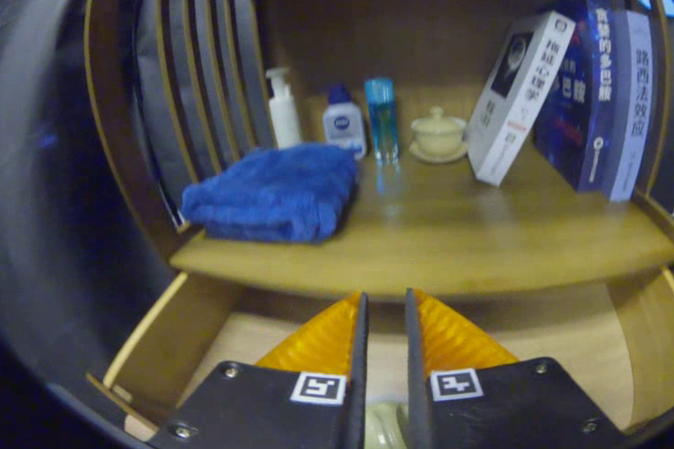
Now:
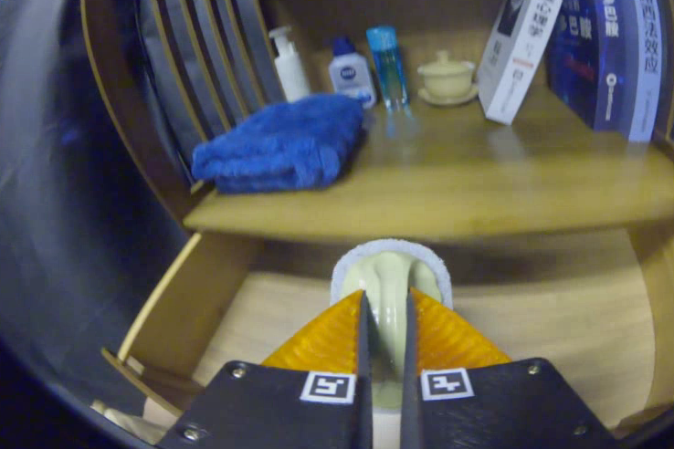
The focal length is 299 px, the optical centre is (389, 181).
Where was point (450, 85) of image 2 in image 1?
[441, 143]
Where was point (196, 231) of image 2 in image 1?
[183, 271]
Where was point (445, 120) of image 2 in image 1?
[434, 178]
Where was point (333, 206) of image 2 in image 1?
[326, 261]
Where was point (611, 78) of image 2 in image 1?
[598, 141]
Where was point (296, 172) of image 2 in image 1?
[292, 227]
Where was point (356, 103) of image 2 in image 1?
[348, 155]
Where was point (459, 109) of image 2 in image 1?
[448, 167]
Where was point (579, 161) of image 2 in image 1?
[562, 222]
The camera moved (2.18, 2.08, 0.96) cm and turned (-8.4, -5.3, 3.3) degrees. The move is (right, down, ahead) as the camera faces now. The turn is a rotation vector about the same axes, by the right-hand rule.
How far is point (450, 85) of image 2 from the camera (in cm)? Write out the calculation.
Match in image 1: (441, 143)
Lens distortion: too large to triangulate
Depth by eye ≈ 37.1 cm
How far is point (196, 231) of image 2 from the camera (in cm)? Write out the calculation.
Match in image 1: (183, 271)
Lens distortion: too large to triangulate
Depth by eye ≈ 29.5 cm
